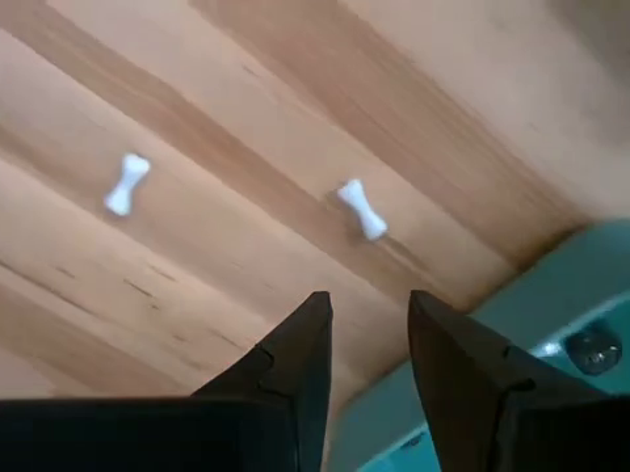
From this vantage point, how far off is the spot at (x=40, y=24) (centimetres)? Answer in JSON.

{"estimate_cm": 14}

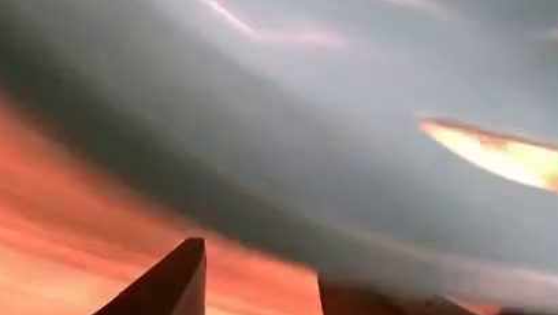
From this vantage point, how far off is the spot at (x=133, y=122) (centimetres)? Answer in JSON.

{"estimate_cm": 10}

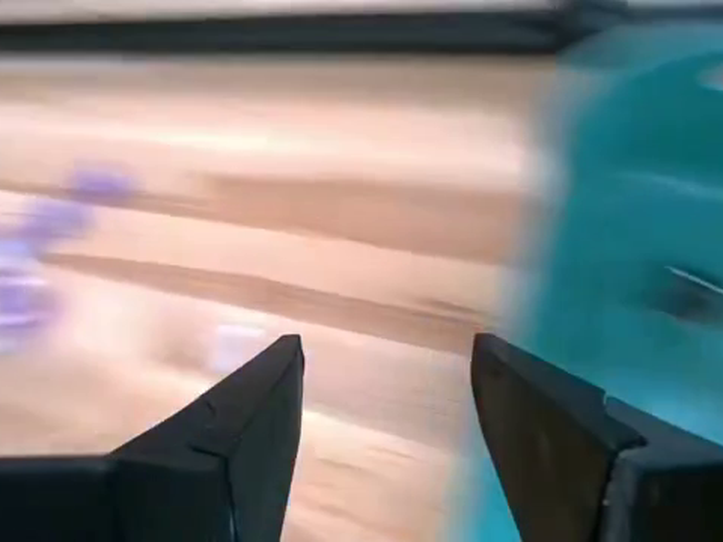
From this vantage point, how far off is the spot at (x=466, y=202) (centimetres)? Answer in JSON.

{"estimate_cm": 23}

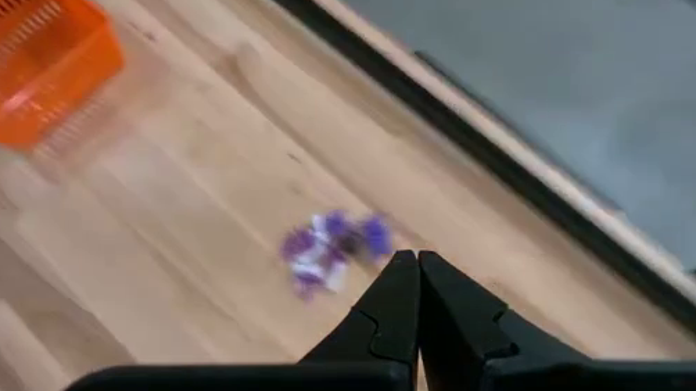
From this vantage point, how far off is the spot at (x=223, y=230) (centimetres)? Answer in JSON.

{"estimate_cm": 40}

